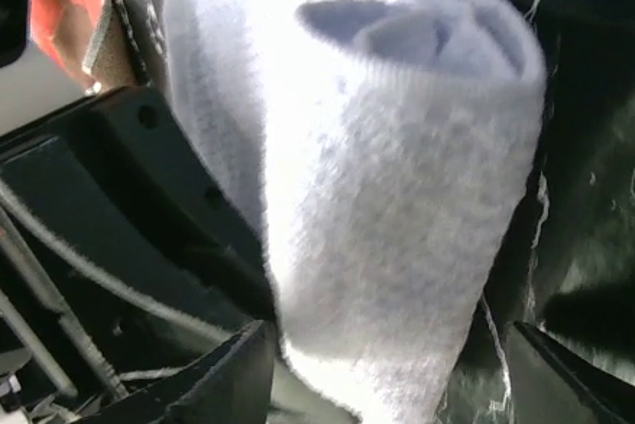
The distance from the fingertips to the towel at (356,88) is 67 mm.
